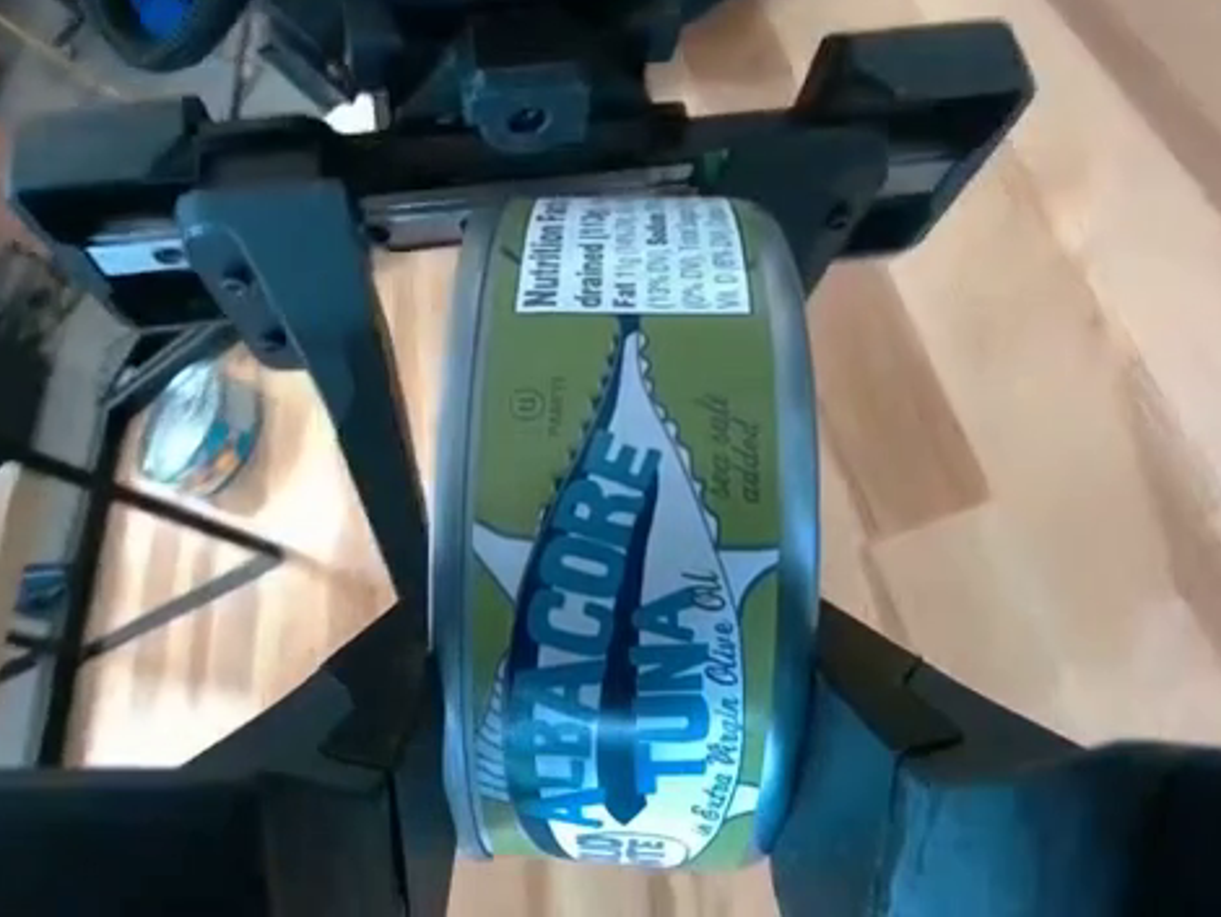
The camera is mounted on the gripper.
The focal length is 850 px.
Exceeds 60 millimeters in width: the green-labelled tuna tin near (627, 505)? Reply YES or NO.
NO.
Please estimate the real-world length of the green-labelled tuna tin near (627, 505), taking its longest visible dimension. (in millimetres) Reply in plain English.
The span of the green-labelled tuna tin near (627, 505) along its longest direction is 70 millimeters.
